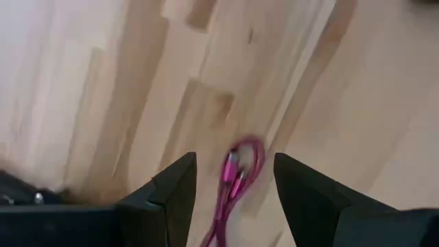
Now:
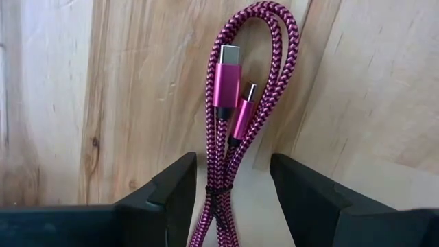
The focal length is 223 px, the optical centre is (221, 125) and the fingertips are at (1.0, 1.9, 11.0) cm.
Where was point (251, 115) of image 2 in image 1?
[242, 186]
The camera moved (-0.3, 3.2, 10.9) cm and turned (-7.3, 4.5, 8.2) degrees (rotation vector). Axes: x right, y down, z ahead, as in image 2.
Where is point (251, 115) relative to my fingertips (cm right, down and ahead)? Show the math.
In image 1: (242, 186)
Lens distortion: small
Without the rotation = (242, 186) rotated by (7.3, -4.5, -8.2) degrees = (230, 154)
Disparity in y = 154 - 115 = 39 px
Pixels from centre = 154 - 125 = 29 px
Depth = (focal length · move down - pixels from centre · move ahead) / disparity = (223 · 3.2 - 29 · 10.9) / 39 = (713.6 - 316.1) / 39 = 397.5 / 39 = 10.2 cm
Right of the camera = (x - centre x) · depth / focal length = (251 - 221) · 10.2 / 223 = 1.4 cm
Down from the camera = (y - centre y) · depth / focal length = (115 - 125) · 10.2 / 223 = -0.5 cm
From the fingertips = (right, down, depth) - fingertips = (1.4, -0.5, 10.2) - (1.0, 1.9, 11.0) = (0.4, -2.4, -0.8) cm
If I closed now, would that point be between the fingertips? no
